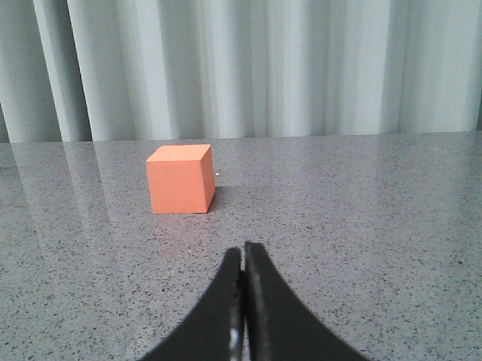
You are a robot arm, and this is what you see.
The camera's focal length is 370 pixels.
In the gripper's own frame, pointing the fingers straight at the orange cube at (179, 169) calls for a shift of 0.067m to the left and 0.064m down.
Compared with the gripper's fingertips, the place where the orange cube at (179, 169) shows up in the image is higher.
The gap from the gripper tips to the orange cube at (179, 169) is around 0.284m.
